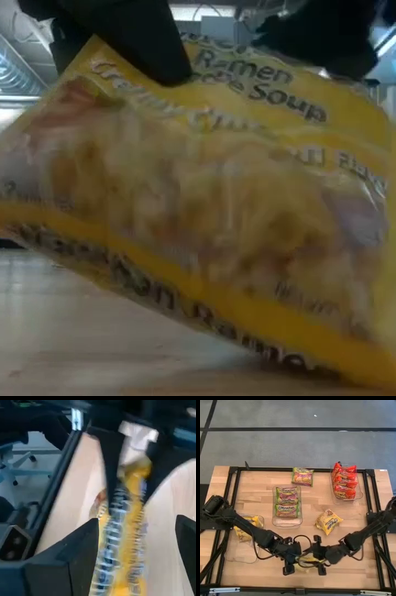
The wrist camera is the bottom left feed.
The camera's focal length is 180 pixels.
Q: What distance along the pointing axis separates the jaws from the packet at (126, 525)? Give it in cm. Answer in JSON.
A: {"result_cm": 2.1}
